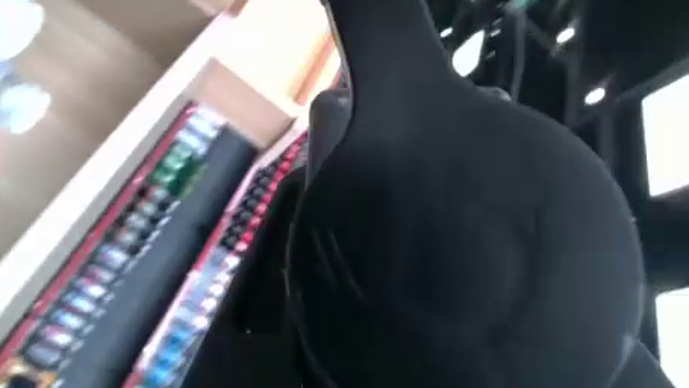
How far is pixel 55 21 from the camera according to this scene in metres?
0.616

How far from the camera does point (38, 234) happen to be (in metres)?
0.351

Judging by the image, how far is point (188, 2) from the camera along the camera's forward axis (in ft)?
2.252

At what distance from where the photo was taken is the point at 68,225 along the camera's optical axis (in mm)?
363

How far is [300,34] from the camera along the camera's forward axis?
866 mm

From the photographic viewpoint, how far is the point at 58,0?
2.050ft

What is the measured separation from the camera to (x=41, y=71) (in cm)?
62.4

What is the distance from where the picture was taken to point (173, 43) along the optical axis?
0.731 metres

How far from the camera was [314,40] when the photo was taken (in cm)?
88.1

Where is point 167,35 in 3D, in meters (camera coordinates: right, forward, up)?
(-0.257, 0.723, 0.229)
